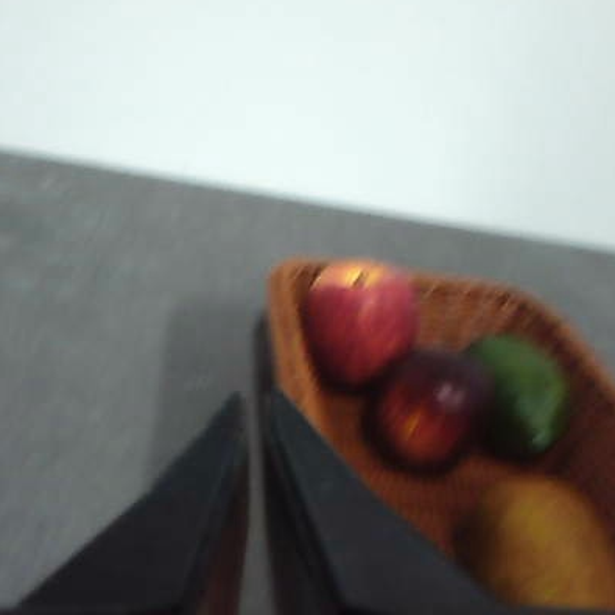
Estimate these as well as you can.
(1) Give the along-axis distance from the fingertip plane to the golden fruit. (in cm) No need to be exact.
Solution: approx. 11 cm
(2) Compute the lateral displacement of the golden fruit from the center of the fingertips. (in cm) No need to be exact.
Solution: right by 11 cm
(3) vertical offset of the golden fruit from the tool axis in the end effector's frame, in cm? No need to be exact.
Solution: down by 14 cm
